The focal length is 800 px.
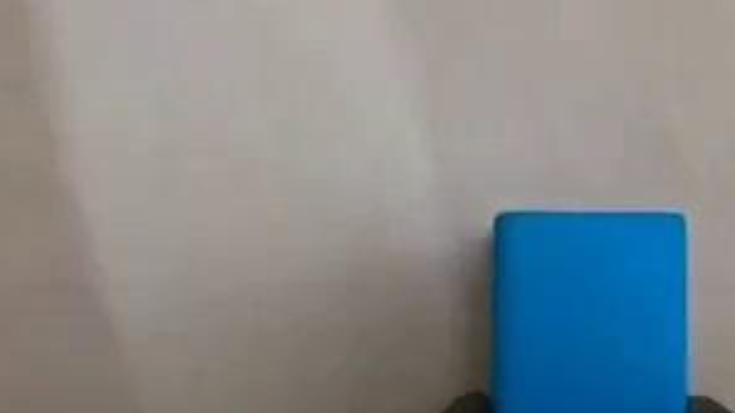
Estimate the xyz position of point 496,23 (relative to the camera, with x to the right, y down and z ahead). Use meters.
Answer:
(0.017, -0.024, 0.109)

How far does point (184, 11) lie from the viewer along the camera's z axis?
0.11 metres

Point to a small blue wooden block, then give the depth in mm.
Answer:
(592, 411), 87 mm

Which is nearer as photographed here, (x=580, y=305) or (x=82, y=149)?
(x=580, y=305)

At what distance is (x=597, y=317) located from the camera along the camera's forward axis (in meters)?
0.09

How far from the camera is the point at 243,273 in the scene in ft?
0.35

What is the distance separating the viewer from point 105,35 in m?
0.11

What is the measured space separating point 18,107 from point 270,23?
0.110ft

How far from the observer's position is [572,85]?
107mm

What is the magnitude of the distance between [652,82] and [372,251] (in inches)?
1.73

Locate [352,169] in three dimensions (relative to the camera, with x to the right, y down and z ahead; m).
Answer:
(-0.001, -0.005, 0.108)

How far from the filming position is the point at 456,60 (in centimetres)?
10.9

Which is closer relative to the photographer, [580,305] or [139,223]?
[580,305]

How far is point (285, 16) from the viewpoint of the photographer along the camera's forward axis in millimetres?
111

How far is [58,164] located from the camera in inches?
4.38

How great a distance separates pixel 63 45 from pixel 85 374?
0.04 metres
